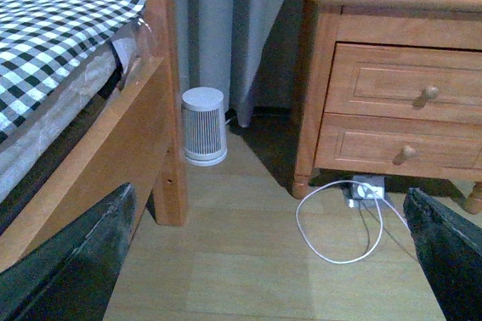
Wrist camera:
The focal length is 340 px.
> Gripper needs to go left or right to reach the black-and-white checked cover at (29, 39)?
Left, no doubt.
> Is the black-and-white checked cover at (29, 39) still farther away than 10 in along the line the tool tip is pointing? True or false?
false
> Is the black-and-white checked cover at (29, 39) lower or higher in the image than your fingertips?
The black-and-white checked cover at (29, 39) is higher in the image.
